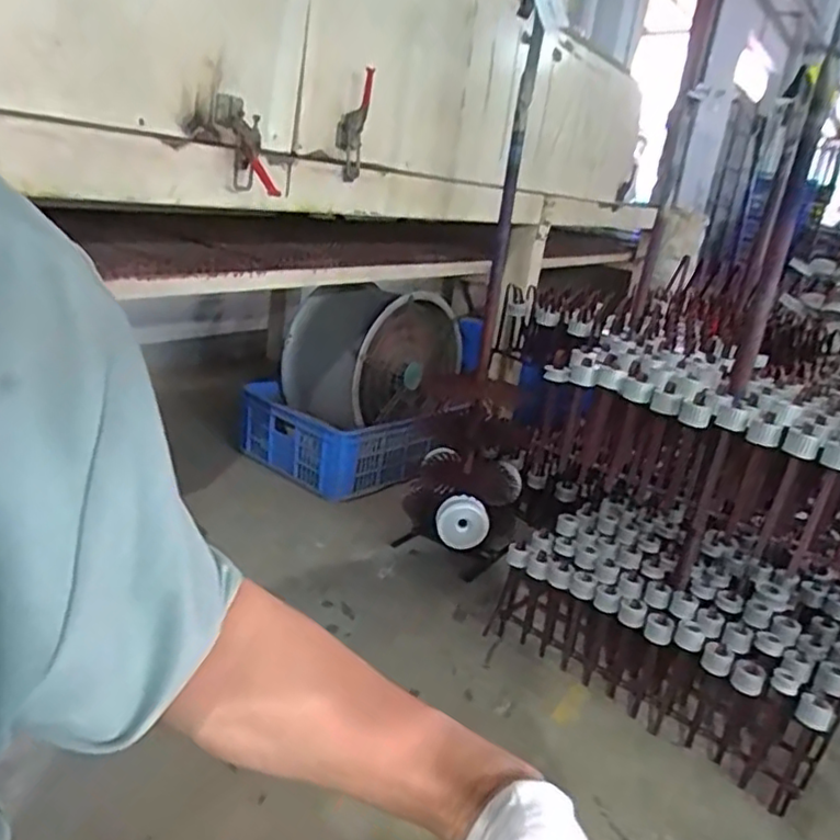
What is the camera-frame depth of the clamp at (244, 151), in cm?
91.7
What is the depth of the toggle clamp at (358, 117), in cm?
110.5
